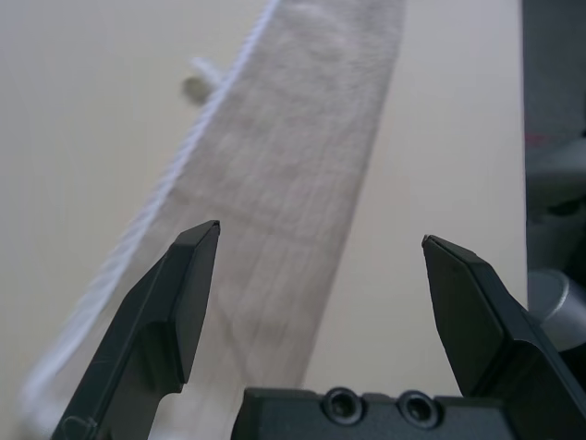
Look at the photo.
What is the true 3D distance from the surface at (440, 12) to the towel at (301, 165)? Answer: about 21.9 cm
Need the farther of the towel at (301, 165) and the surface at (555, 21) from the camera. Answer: the surface at (555, 21)
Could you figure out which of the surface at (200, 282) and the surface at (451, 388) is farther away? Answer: the surface at (451, 388)
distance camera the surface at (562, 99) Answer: about 131.7 cm
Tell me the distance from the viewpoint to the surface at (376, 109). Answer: about 25.7 cm
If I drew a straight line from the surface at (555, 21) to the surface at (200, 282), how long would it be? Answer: about 197.7 cm
